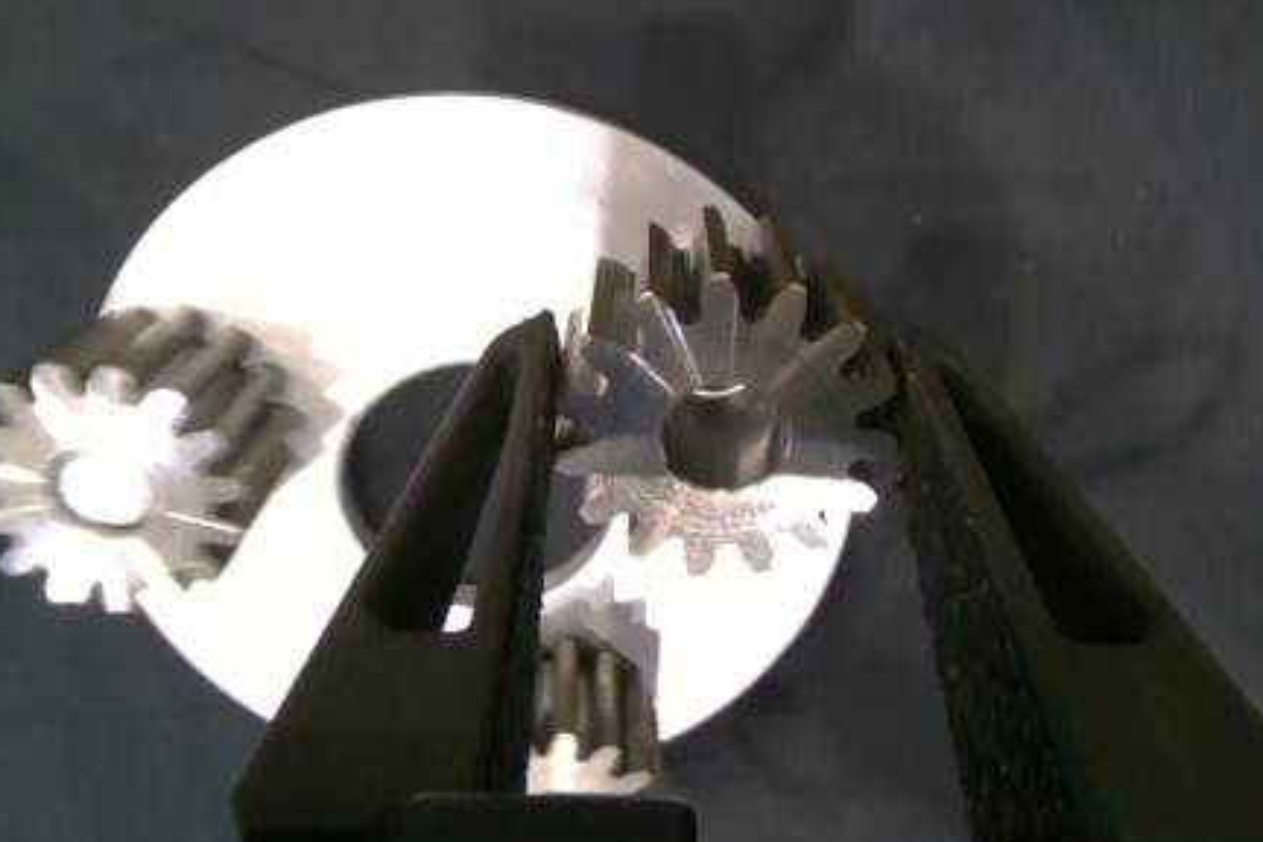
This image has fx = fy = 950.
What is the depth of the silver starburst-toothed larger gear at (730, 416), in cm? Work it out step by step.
Physical size ≈ 3.8 cm
Edge pixels: (718, 553), (744, 259)
Apparent size = √((744 − 718)² + (553 − 259)²) = 295 px
Depth = focal length × physical size ÷ apparent size = 950 × 3.8 ÷ 295 = 12.2 cm
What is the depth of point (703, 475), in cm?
11.7
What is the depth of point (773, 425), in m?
0.114
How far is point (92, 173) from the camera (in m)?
0.154
